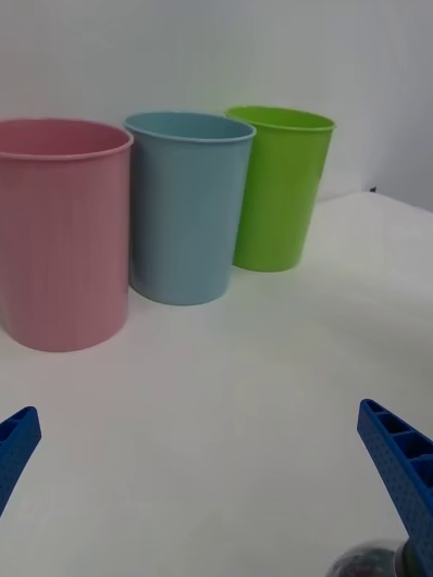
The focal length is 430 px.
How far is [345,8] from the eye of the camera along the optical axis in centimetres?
72.6

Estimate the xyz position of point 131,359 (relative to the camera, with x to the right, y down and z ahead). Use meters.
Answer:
(-0.098, 0.081, 0.487)

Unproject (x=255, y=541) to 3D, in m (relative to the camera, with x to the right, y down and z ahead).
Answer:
(0.029, 0.192, 0.319)

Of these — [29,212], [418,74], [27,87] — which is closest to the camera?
[29,212]

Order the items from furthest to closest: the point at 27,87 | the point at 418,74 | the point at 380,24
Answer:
the point at 418,74 → the point at 380,24 → the point at 27,87

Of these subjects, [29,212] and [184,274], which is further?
[184,274]

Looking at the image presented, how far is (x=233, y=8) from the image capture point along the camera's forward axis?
0.589 m

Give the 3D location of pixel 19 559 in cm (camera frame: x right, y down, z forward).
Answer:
(-14.0, 19.3, 29.3)

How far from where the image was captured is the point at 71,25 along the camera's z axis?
1.546 feet

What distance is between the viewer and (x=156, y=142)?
0.473 m

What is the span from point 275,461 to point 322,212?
2.157 ft

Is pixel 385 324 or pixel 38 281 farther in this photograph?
pixel 385 324

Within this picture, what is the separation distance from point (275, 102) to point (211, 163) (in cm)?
31.4

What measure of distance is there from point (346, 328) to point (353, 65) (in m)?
0.536

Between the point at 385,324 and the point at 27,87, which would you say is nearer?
the point at 27,87

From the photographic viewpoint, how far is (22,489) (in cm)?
34.0

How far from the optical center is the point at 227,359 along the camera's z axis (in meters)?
0.501

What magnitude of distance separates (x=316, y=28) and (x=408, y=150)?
0.529m

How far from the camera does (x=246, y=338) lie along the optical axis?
539 mm

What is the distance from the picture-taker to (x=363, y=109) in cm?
90.5

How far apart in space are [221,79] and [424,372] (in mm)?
487

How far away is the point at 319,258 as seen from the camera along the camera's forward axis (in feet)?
2.443

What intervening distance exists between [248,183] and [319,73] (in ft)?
1.001
